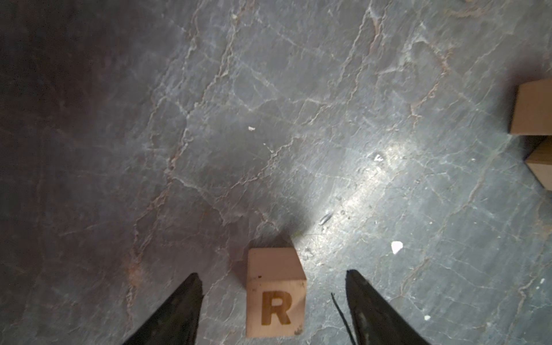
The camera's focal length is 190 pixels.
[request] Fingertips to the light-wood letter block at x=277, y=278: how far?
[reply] 0.3 centimetres
